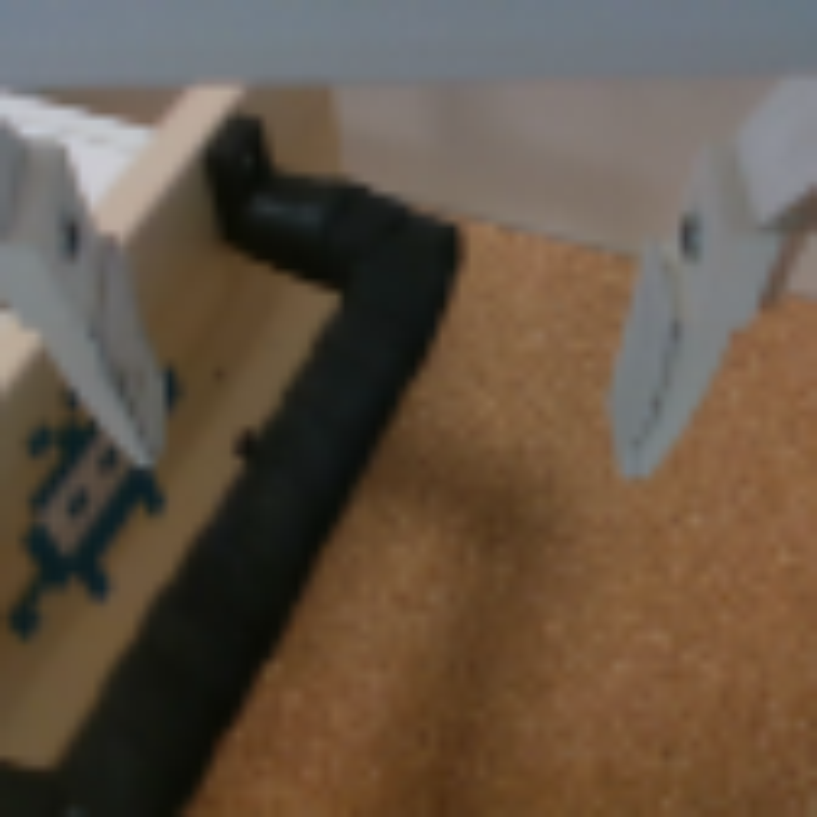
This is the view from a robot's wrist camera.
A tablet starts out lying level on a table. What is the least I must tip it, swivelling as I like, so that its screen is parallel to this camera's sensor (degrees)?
Approximately 35°
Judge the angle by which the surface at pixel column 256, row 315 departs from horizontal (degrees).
Approximately 89°
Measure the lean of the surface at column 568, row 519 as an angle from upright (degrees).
Approximately 90°
